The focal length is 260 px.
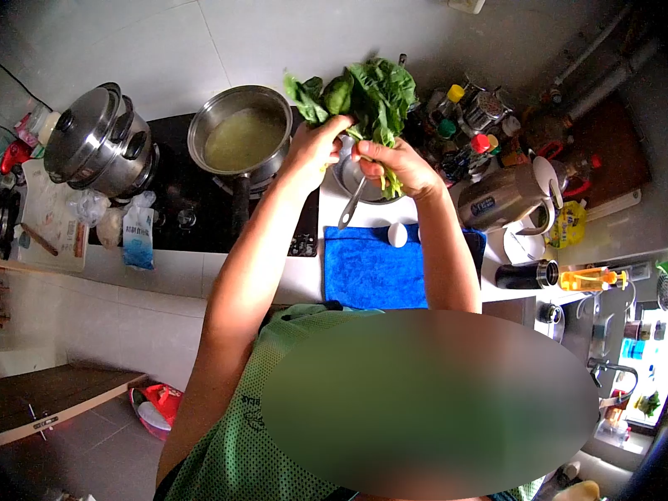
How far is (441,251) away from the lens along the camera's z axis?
334mm

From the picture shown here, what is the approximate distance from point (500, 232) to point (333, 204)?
46.3cm

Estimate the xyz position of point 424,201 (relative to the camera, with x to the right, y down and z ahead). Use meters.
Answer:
(0.125, -0.065, 0.333)

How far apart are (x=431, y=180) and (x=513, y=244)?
20.31 inches

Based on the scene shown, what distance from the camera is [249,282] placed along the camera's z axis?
0.927 feet

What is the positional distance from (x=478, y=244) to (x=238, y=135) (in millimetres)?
638

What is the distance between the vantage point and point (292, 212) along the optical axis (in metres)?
0.31

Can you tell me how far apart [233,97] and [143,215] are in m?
0.36

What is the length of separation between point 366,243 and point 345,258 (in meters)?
0.06

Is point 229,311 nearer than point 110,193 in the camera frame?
Yes

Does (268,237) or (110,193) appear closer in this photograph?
(268,237)

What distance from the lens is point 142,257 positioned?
511 millimetres

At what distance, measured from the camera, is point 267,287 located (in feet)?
1.02

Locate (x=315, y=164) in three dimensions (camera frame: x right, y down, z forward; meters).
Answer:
(-0.022, -0.102, 0.293)

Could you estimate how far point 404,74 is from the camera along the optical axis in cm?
25.2

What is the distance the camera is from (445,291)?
333 millimetres

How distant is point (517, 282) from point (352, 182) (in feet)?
1.86

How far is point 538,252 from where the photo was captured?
62.9 cm

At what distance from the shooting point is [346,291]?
0.57 metres

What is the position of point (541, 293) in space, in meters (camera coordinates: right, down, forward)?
(0.683, 0.150, 0.633)
